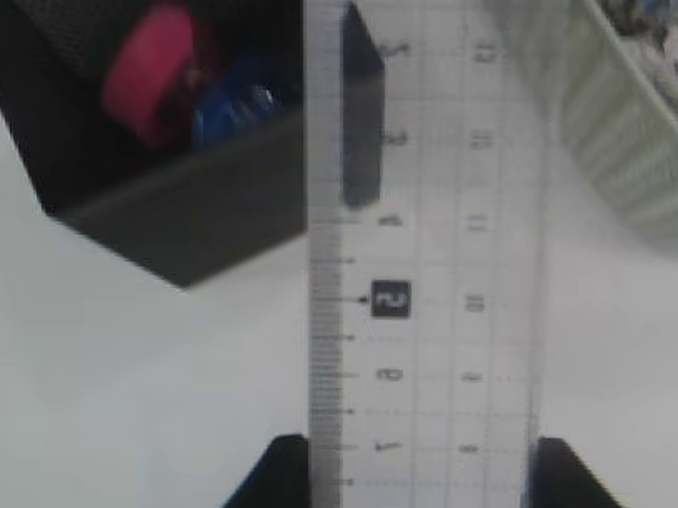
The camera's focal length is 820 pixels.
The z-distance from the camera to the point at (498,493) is 0.11 meters.
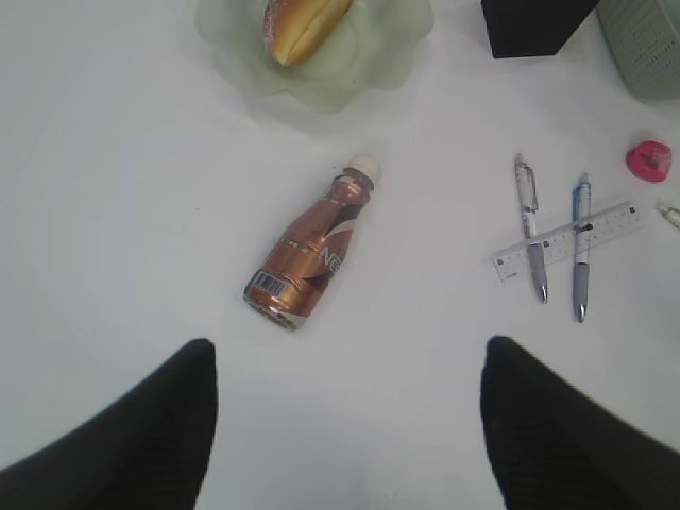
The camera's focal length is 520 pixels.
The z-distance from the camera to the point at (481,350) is 0.47 meters.
